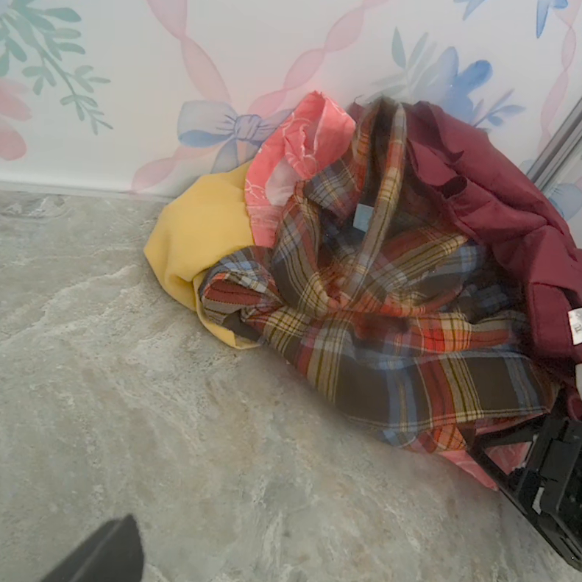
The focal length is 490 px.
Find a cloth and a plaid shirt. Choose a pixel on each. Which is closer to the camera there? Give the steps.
Cloth: at (307, 143), depth ≈ 50.8 cm
Plaid shirt: at (385, 306), depth ≈ 37.8 cm
Comparison: 37.8 < 50.8
Answer: plaid shirt
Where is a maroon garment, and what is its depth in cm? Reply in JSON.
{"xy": [499, 207], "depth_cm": 40.0}
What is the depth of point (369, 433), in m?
0.41
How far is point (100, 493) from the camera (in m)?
0.29
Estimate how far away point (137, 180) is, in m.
0.51
